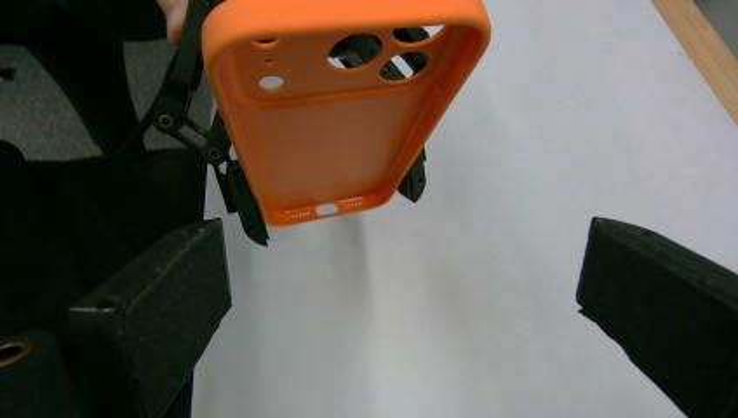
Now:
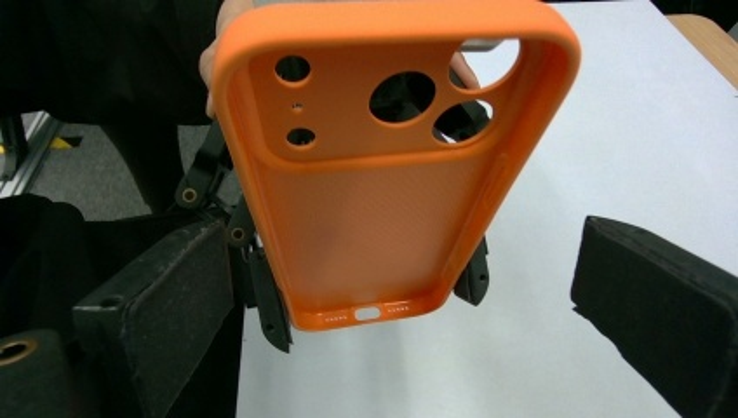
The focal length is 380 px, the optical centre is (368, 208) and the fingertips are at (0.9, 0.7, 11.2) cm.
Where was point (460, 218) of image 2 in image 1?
[402, 136]
